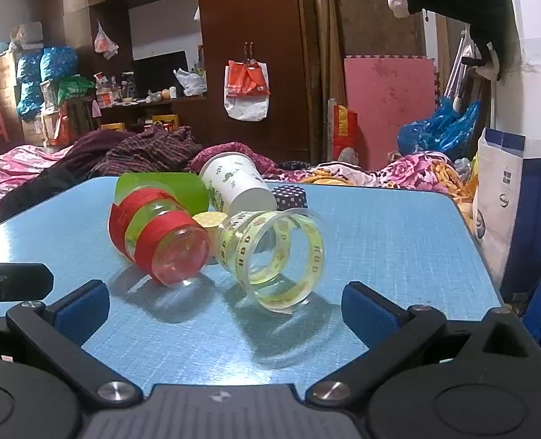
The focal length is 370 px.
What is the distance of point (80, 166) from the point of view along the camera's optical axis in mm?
1307

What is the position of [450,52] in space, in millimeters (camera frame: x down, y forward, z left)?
(-1276, 2432, -1469)

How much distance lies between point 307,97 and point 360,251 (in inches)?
92.55

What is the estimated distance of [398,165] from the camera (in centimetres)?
127.1

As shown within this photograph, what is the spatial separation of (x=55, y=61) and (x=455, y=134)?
127.70 inches

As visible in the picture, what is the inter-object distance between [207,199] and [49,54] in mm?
3366

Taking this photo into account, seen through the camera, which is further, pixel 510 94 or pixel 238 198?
pixel 510 94

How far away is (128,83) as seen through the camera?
319.4 cm

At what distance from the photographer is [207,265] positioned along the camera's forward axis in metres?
0.325

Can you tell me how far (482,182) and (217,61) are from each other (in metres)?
2.317

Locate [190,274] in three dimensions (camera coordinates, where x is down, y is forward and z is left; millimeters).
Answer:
(45, 292, 64)

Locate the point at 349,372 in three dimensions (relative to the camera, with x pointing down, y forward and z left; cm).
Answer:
(3.0, 6.7, -1.6)

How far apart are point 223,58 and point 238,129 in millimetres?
564

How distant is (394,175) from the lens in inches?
49.00

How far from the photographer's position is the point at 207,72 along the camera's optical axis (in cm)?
264.7

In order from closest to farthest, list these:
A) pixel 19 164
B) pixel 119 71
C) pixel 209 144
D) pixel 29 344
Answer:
pixel 29 344
pixel 19 164
pixel 209 144
pixel 119 71

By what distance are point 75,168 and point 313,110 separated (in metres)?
1.826

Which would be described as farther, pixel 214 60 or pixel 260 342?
pixel 214 60

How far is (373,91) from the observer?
2.722m

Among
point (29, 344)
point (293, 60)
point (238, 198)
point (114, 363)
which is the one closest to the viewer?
point (29, 344)

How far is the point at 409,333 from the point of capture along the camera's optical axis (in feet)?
0.266

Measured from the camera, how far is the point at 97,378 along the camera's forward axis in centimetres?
5.8

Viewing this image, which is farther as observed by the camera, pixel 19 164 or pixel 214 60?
pixel 214 60
